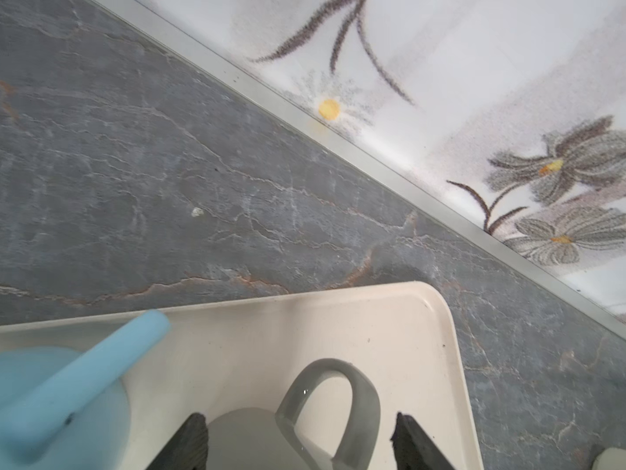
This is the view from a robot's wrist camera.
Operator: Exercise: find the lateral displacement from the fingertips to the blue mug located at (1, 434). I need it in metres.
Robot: Left 0.069 m.
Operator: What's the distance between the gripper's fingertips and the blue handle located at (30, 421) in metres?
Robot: Roughly 0.071 m.
